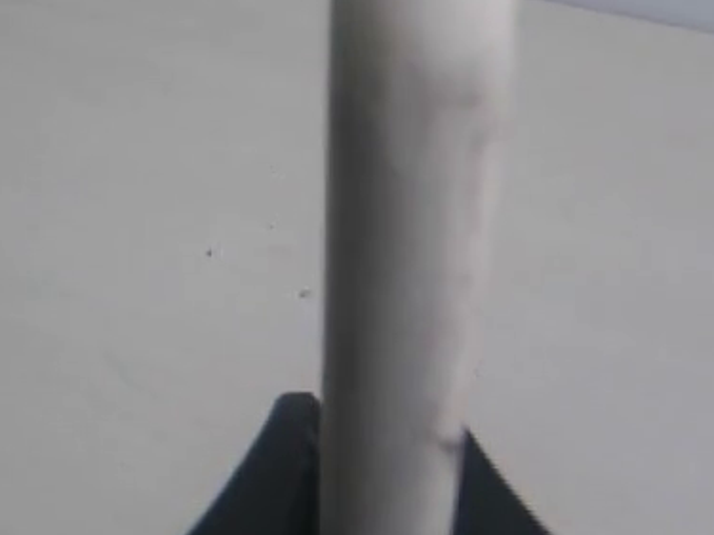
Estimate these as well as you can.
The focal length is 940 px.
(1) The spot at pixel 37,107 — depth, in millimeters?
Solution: 378 millimeters.
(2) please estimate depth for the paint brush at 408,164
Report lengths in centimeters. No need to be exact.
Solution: 6 centimeters.
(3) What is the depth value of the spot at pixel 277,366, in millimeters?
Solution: 298 millimeters.
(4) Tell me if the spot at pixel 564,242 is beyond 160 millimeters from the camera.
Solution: Yes.
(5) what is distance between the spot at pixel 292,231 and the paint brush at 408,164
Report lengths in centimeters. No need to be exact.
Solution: 28 centimeters.
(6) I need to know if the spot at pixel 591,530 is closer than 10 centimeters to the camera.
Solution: No.
